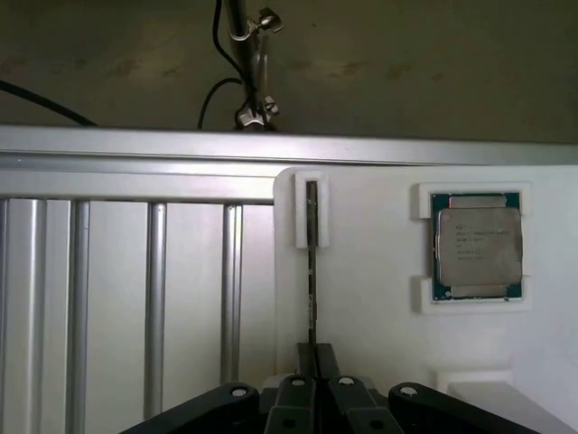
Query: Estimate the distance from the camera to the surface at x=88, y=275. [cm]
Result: The surface at x=88, y=275 lies at roughly 18.3 centimetres from the camera.
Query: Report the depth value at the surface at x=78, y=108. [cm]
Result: The estimated depth of the surface at x=78, y=108 from the camera is 103.0 centimetres.
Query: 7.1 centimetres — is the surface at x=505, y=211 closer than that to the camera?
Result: No
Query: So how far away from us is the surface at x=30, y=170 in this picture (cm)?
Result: Along the camera's viewing axis, the surface at x=30, y=170 is 18.2 centimetres out.
